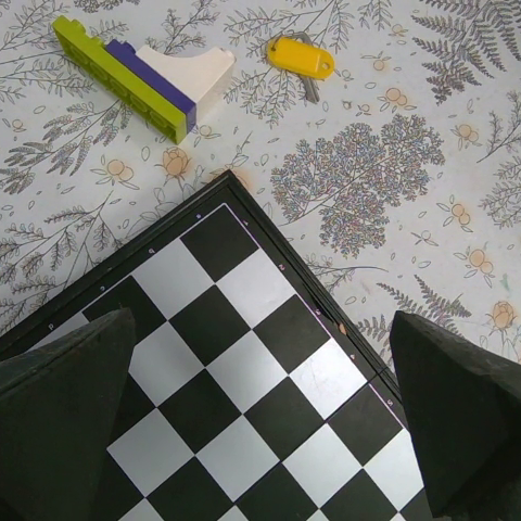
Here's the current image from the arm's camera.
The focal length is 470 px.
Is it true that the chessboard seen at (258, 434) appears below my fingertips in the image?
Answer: yes
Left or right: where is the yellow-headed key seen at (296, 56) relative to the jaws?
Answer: right
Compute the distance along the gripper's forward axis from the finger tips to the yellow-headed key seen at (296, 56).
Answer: 23.7 centimeters
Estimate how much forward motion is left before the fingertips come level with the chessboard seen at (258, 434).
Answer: 1.9 centimeters
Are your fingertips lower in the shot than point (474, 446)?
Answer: no
